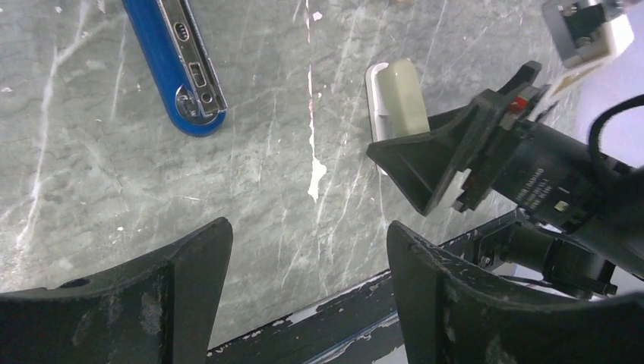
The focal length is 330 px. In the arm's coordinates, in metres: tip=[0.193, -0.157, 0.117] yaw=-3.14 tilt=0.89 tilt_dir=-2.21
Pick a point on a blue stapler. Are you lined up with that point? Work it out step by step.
Blue stapler: at (162, 18)
Where the gripper would land if it went straight down: (220, 179)
Gap right in the picture ≈ -0.036 m
Gap up in the picture ≈ 0.099 m
Picture right, in the arm's axes = (cos(yaw), sin(yaw)) = (cos(-3.14), sin(-3.14)) = (-1.000, -0.002)
Picture up, in the arm's axes = (-sin(yaw), cos(yaw)) = (0.002, -1.000)
Move = gap right · picture right + gap up · picture up = -0.036 · (-1.000, -0.002) + 0.099 · (0.002, -1.000) = (0.036, -0.099) m
New position = tip + move = (0.193, -0.157) + (0.036, -0.099) = (0.229, -0.256) m
Distance to move = √(0.036² + (-0.099)²) = 0.105 m
Lined up (within 0.02 m)? 0.105 ≥ 0.02, so no
